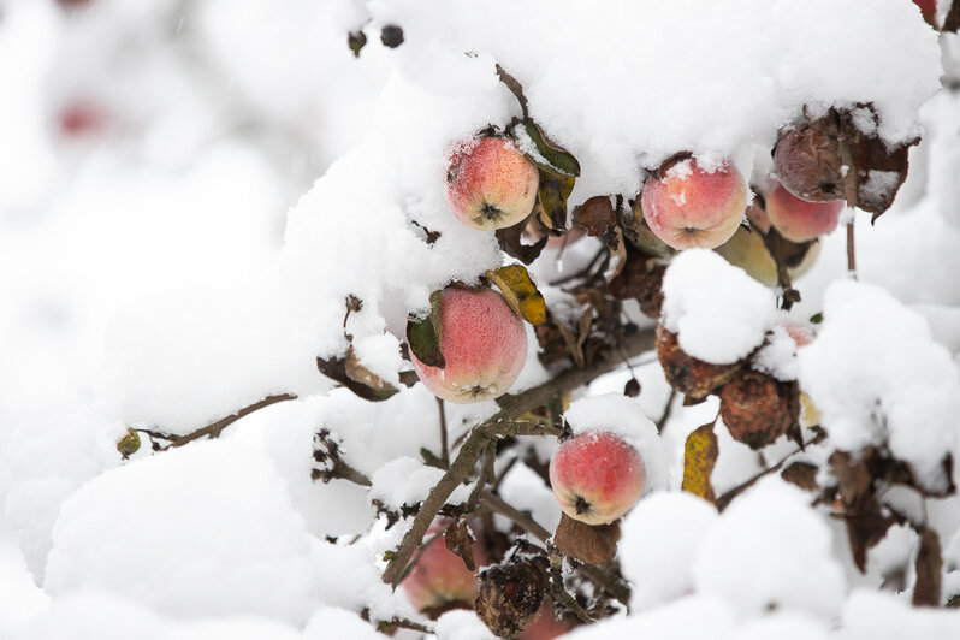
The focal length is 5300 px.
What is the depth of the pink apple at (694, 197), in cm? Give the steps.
Edge pixels: (640, 201), (748, 201)
Physical size ≈ 5.2 cm
Size in the image = 748 - 640 = 108 px
Distance = focal length · physical size / size in the image = 5300 · 5.2 / 108 = 255.2 cm
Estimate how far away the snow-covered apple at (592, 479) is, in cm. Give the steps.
Edge pixels: (549, 477), (647, 477)
Physical size ≈ 4.7 cm
Size in the image = 647 - 549 = 98 px
Distance = focal length · physical size / size in the image = 5300 · 4.7 / 98 = 254.2 cm
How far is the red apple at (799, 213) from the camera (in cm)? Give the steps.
Edge pixels: (764, 202), (839, 222)
Physical size ≈ 3.9 cm
Size in the image = √((839 - 764)² + (222 - 202)²) = 78 px
Distance = focal length · physical size / size in the image = 5300 · 3.9 / 78 = 265.0 cm
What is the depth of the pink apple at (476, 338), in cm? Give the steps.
Edge pixels: (410, 345), (528, 345)
Physical size ≈ 5.7 cm
Size in the image = 528 - 410 = 118 px
Distance = focal length · physical size / size in the image = 5300 · 5.7 / 118 = 256.0 cm
